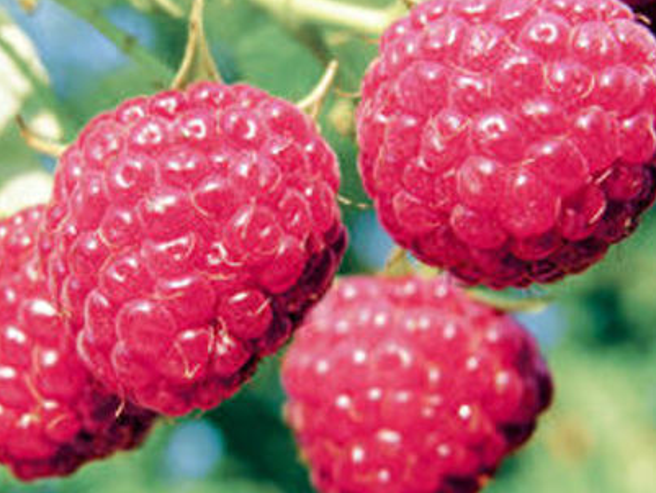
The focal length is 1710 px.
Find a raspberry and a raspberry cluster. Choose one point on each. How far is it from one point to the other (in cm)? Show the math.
Raspberry: at (190, 239), depth ≈ 10.0 cm
Raspberry cluster: at (514, 128), depth ≈ 10.3 cm
Difference across the image ≈ 2.0 cm
Depth difference = 10.3 − 10.0 = 0.3 cm
Distance = √(difference across the image² + depth difference²) = √(2.0² + 0.3²) = 2.0 cm
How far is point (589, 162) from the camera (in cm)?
10.3
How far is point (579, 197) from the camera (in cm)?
10.3
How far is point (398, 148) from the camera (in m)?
0.105
